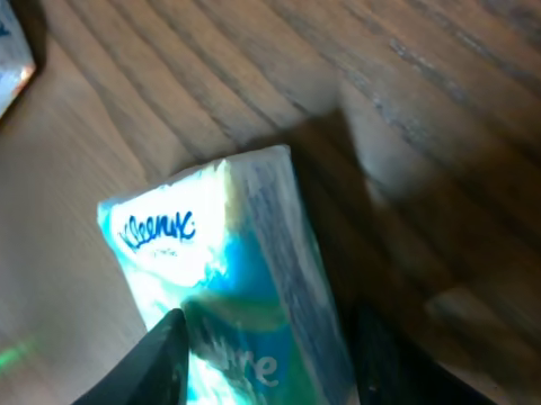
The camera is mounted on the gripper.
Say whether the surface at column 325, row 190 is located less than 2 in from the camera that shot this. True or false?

false

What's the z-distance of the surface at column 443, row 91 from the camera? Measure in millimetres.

73

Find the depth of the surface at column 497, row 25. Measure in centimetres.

6.6

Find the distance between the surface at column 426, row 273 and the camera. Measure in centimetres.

8.5

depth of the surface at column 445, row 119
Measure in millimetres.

74

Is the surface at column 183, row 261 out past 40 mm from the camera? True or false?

true

